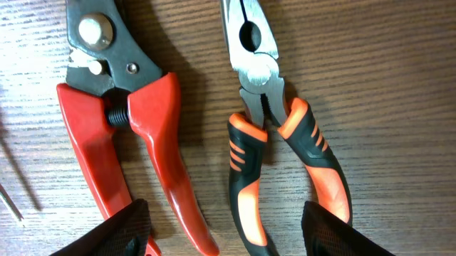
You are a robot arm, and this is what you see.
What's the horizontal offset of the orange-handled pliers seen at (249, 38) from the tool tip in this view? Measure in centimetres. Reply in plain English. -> About 0.9 cm right.
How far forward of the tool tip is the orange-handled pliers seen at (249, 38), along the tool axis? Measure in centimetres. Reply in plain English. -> About 2.6 cm.
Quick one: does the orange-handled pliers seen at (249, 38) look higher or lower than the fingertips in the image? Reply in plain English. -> In the image, the orange-handled pliers seen at (249, 38) appears higher than the fingertips.
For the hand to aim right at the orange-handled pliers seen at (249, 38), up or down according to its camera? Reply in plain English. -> Looks like up.
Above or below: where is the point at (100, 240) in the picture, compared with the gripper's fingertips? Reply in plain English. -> In the picture, the point at (100, 240) is below the gripper's fingertips.
